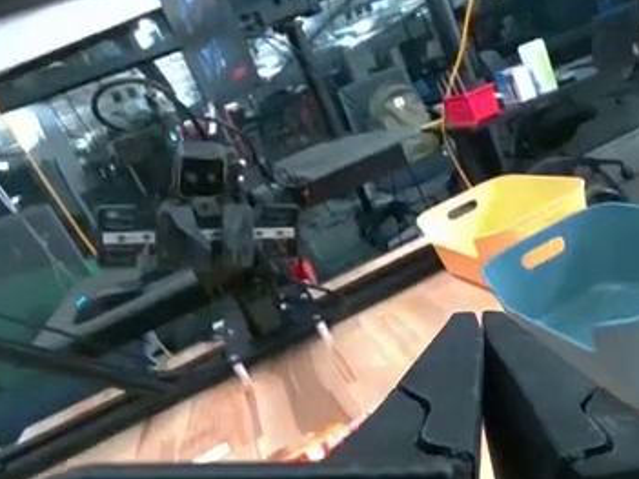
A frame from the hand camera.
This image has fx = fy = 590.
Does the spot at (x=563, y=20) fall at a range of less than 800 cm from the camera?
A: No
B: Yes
B

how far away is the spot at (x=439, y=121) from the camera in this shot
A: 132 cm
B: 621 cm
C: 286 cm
C

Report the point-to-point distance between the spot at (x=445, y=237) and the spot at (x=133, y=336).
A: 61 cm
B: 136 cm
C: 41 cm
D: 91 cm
A

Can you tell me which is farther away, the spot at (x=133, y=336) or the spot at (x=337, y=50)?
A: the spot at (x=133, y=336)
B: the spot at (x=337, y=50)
B

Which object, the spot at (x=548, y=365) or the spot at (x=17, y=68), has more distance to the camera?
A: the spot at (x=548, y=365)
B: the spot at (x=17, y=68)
B

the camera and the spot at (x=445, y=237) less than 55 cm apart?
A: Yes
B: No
B

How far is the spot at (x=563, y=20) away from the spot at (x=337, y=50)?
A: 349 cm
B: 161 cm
B

